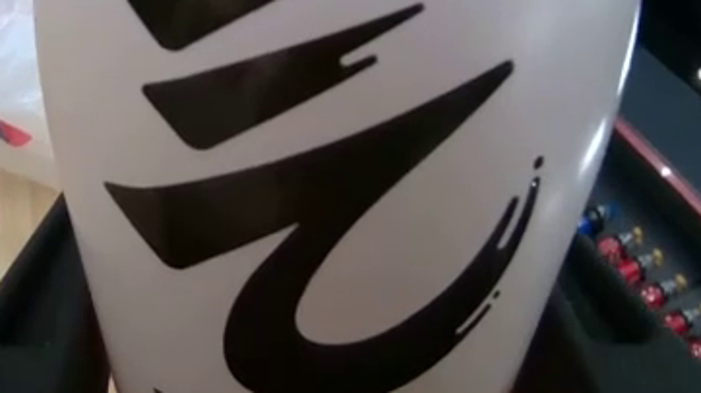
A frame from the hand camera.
less depth (the bottle at (341,140) vs pixel (99,361)): bottle at (341,140)
estimated depth of pixel (459,248) (meters): 0.068
true distance the bottle at (341,140) to pixel (103,43) (meters): 0.025
pixel (103,43) observed depth (meters): 0.057
depth of pixel (452,153) (meters): 0.063
